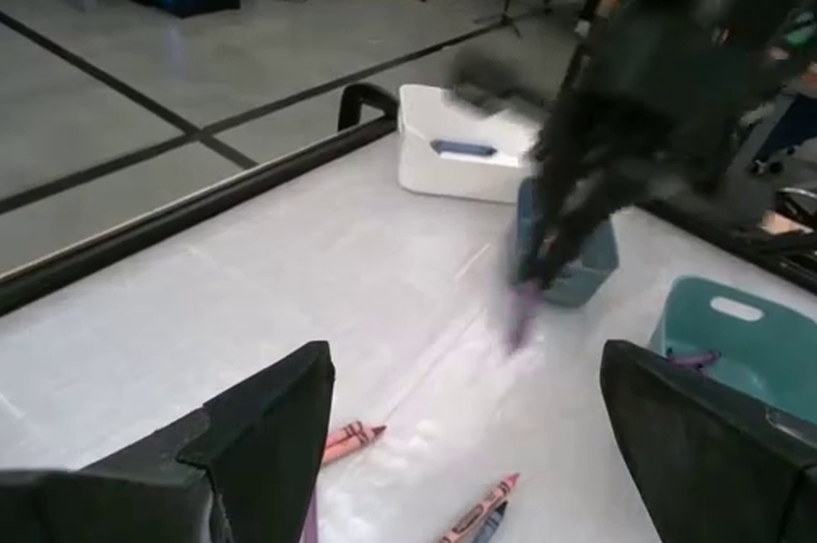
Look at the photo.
The TCP must translate sideways to align with the small blue-grey bin seen at (x=584, y=273), by 15.2 cm to the right.
According to the wrist camera, the pink crayon seen at (x=481, y=511) sits relative to the claw's center line at 22.5 cm down.
With respect to the fingers, the pink crayon seen at (x=481, y=511) is located on the right.
